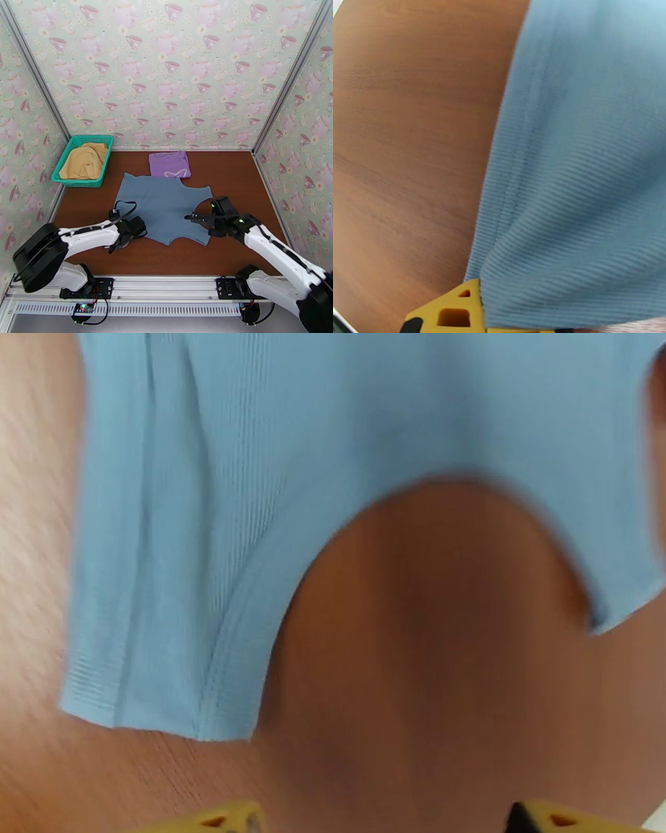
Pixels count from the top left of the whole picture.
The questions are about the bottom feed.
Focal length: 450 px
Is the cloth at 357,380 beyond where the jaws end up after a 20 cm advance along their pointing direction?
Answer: No
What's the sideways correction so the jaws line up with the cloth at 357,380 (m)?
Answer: left: 0.017
